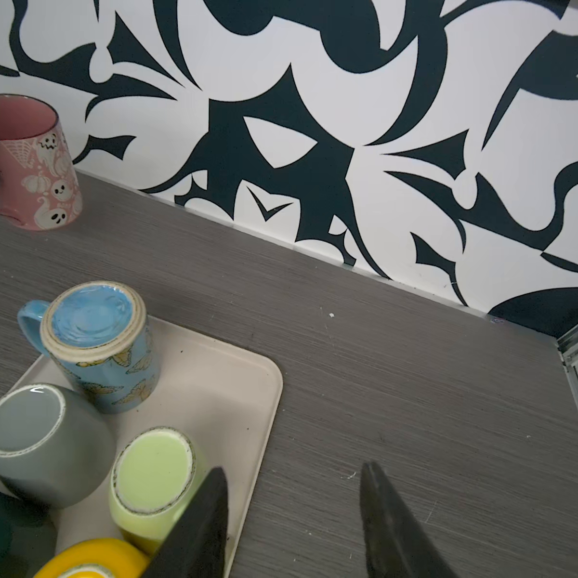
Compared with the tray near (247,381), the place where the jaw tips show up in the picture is lower.
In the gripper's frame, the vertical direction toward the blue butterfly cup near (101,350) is down.
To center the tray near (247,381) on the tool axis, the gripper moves 7 centimeters to the left and 19 centimeters down.
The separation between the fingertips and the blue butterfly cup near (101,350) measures 25 centimeters.
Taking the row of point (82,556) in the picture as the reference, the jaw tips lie above it.
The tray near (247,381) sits 40 centimeters from the camera.
